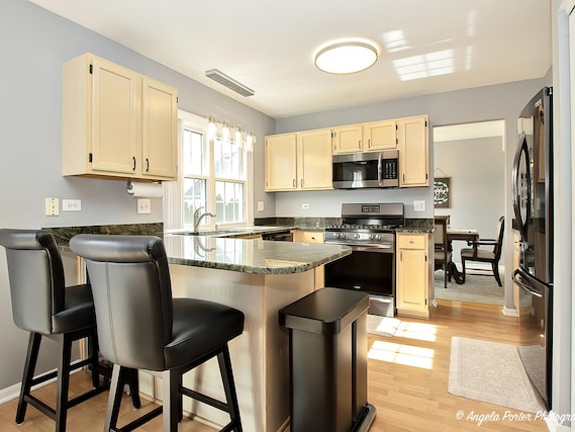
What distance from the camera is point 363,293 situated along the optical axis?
1.76 metres

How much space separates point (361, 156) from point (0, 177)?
3.41 metres

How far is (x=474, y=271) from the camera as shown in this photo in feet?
20.0

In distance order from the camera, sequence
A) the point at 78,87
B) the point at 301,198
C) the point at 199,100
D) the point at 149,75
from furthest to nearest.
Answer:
the point at 301,198
the point at 199,100
the point at 149,75
the point at 78,87

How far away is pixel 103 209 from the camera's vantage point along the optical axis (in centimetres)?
258

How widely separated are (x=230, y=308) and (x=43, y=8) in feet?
8.00

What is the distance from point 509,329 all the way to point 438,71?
8.73ft

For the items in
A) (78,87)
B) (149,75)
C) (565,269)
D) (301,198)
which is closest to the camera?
(565,269)

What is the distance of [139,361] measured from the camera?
1143 mm

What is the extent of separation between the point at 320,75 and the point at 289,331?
9.11ft

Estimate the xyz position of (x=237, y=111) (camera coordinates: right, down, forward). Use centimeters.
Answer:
(-64, -135, 418)

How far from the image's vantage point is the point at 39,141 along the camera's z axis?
7.12 feet

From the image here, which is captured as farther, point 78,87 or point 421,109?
point 421,109

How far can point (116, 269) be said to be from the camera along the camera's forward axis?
1116mm

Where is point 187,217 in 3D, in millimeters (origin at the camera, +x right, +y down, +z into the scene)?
(-1090, 11, 3502)

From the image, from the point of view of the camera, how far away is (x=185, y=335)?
1.19 metres

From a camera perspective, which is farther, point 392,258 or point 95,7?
point 392,258

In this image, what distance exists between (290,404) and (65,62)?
8.76 feet

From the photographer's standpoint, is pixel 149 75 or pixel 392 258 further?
pixel 392 258

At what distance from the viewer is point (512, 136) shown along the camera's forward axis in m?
3.66

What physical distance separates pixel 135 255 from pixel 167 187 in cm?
228

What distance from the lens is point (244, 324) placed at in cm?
152

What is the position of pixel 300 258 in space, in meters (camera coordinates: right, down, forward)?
(0.06, 0.18, 1.39)
